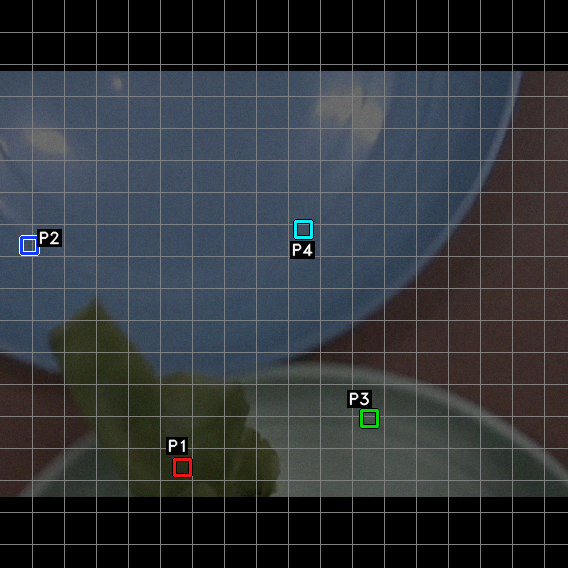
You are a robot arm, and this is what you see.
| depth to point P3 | 0.19 m |
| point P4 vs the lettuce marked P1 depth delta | 0.07 m |
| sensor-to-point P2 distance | 0.21 m |
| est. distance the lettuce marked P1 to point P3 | 0.07 m |
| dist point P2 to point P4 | 0.08 m |
